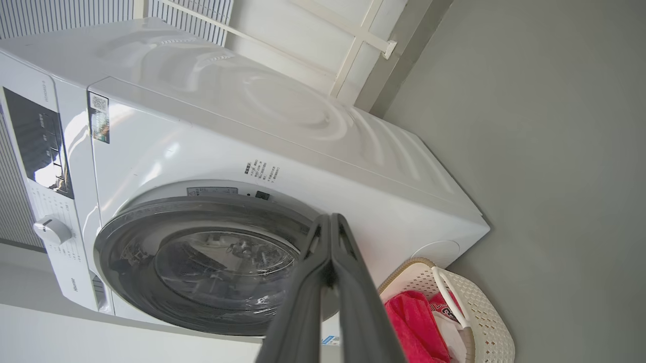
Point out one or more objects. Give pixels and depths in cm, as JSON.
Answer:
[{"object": "machine", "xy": [303, 150], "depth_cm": 40.6}]

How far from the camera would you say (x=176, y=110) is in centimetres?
33.9

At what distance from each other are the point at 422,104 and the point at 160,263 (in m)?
0.927

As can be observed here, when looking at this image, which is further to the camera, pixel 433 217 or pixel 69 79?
pixel 433 217

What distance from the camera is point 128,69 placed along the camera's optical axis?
366mm

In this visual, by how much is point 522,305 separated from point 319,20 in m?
1.201

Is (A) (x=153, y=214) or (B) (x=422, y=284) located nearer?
(A) (x=153, y=214)

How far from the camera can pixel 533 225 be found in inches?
17.31

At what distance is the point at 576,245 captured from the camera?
1.213ft

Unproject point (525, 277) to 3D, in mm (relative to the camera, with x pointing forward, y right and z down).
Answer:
(429, 360, 134)

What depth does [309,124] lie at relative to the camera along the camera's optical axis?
0.502m

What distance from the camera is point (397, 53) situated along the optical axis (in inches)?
41.05

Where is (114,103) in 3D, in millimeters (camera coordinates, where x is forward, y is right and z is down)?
(304, -264, -125)

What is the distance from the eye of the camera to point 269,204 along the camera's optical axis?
37.8 centimetres

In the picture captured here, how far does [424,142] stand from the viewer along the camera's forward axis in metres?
0.819

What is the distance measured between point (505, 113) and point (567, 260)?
34.8 centimetres

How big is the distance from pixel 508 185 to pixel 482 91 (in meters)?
0.292

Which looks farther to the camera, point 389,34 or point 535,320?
point 389,34
